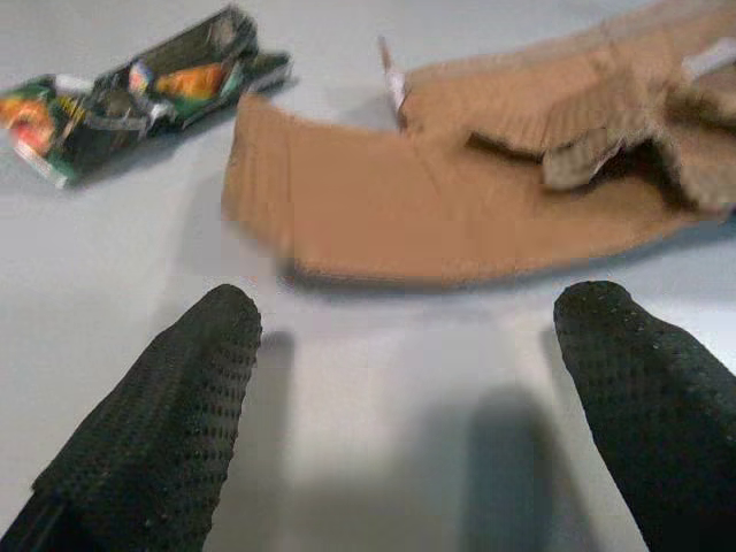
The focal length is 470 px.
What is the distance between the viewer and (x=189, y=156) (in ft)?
0.634

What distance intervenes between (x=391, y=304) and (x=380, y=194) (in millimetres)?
41

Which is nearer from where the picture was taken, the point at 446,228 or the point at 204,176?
the point at 446,228

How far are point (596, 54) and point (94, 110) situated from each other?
0.218m

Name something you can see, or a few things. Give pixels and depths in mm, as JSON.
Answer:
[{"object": "cardboard", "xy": [461, 197], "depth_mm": 150}]

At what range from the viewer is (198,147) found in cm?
19.9

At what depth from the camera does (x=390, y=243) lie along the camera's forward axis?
12.9 centimetres

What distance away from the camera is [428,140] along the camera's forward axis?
0.598 feet

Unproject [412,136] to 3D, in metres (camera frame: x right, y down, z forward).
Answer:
(0.017, -0.055, 0.188)

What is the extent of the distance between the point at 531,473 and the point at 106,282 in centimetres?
12.5

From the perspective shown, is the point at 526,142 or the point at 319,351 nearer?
the point at 319,351

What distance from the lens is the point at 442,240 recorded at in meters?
0.132

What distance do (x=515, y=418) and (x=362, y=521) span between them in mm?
39

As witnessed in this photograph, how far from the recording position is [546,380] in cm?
10.8

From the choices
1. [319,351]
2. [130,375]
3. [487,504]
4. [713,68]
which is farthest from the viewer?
[713,68]

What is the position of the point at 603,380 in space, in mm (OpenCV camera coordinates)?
(40, 18, 80)

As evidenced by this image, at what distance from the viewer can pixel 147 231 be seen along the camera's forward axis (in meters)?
0.156

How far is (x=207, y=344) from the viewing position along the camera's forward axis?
7.5 cm
